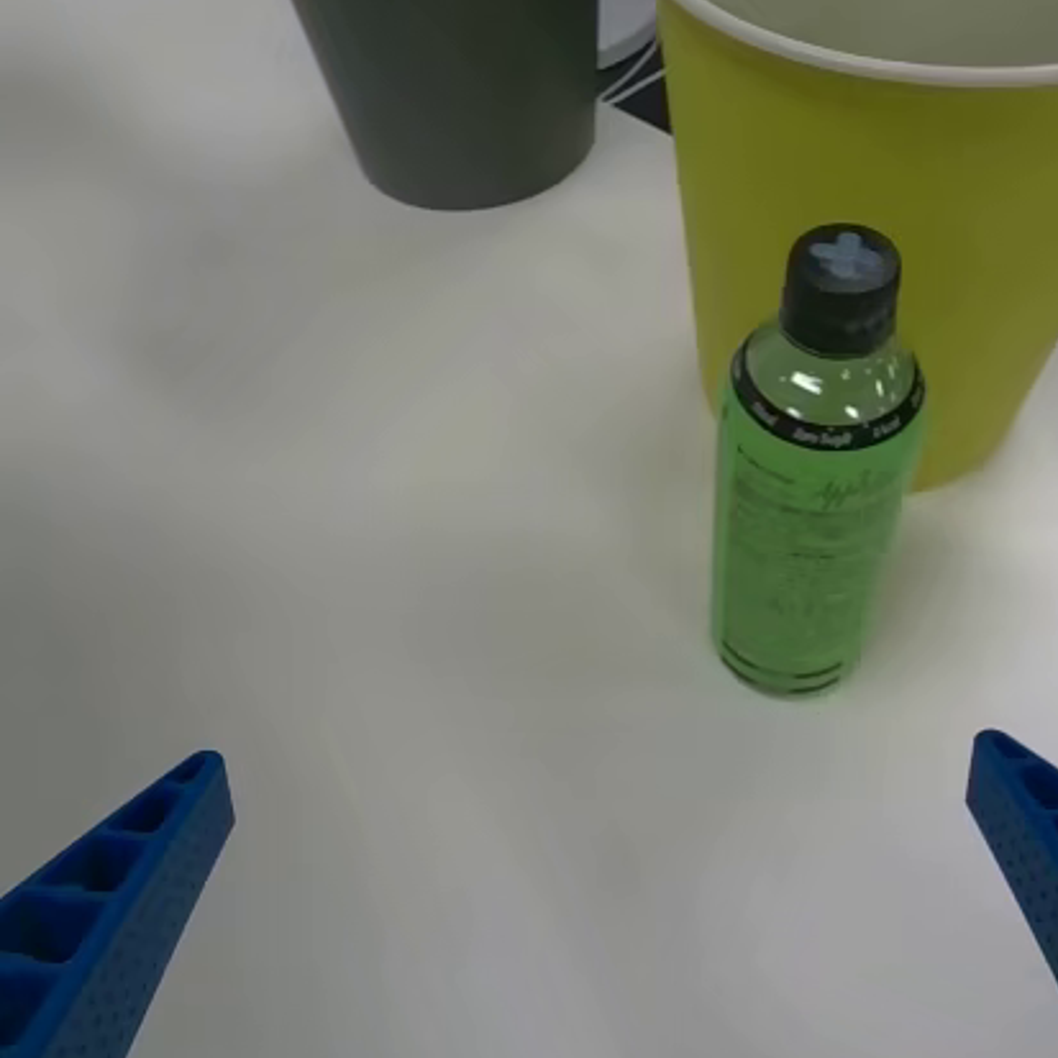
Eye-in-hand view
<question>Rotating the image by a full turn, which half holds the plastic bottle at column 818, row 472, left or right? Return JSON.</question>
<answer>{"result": "right"}</answer>
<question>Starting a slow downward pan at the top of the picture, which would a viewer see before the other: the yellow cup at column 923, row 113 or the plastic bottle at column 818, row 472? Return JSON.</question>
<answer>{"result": "the yellow cup"}</answer>
